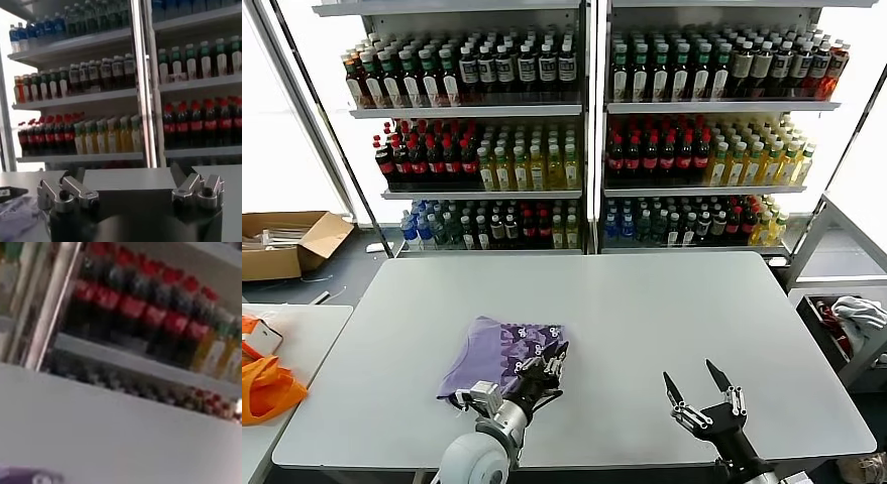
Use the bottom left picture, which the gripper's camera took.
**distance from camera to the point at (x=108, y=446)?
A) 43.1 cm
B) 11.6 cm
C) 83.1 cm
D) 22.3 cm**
A

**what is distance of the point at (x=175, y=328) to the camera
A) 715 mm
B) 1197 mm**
B

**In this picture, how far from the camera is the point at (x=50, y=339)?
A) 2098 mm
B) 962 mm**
B

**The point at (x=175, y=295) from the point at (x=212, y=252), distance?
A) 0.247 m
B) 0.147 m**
B

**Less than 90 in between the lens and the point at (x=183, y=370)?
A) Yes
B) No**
A

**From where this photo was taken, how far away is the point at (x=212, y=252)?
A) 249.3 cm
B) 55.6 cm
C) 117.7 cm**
C

